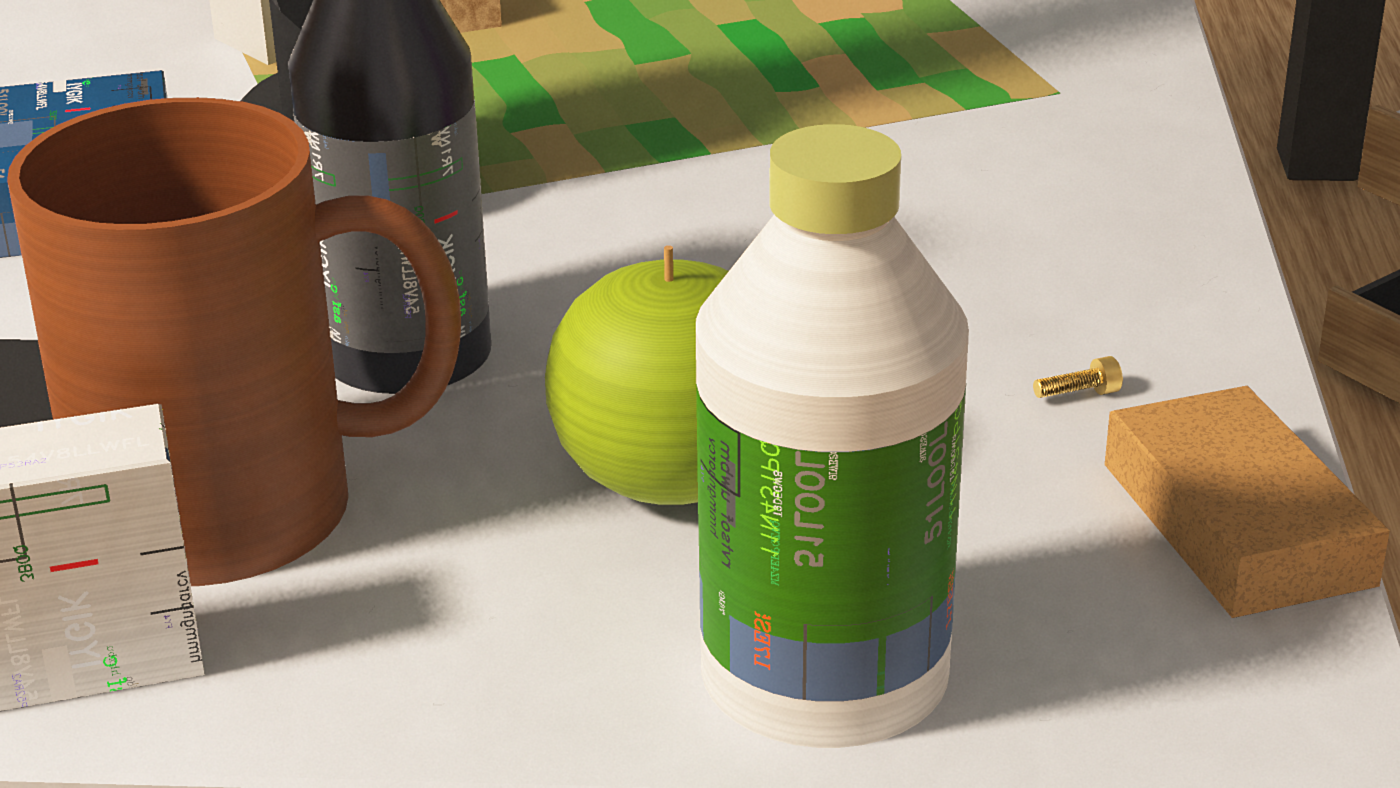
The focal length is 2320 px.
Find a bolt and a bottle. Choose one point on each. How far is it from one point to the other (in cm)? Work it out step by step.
Bolt: at (1094, 377), depth ≈ 71.3 cm
Bottle: at (829, 457), depth ≈ 53.3 cm
Difference across the image ≈ 9.4 cm
Depth difference = 71.3 − 53.3 = 18.0 cm
Total distance = √(difference across the image² + depth difference²) = √(9.4² + 18.0²) = 20.3 cm
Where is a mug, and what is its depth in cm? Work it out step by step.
Pixel: (214, 312)
Edge pixels: (71, 119), (342, 446)
Span in the image = √((342 − 71)² + (446 − 119)²) = 425 px
Actual span ≈ 11.7 cm
Depth = focal length × actual span ÷ span in the image = 2320 × 11.7 ÷ 425 = 63.9 cm
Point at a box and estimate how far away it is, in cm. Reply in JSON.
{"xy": [1245, 501], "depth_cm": 63.3}
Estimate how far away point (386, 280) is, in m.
0.70
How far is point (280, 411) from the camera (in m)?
0.62
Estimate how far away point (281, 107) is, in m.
0.82
